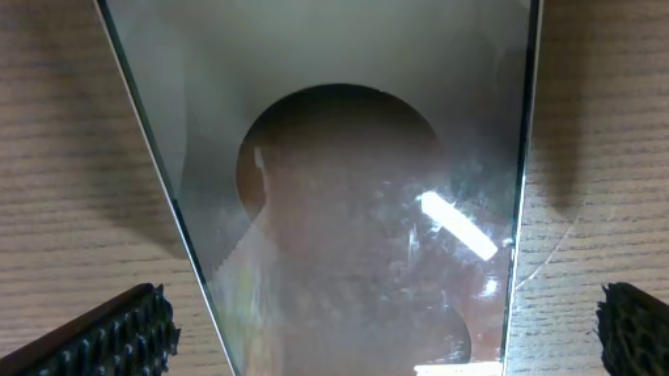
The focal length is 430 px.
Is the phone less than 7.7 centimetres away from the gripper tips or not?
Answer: Yes.
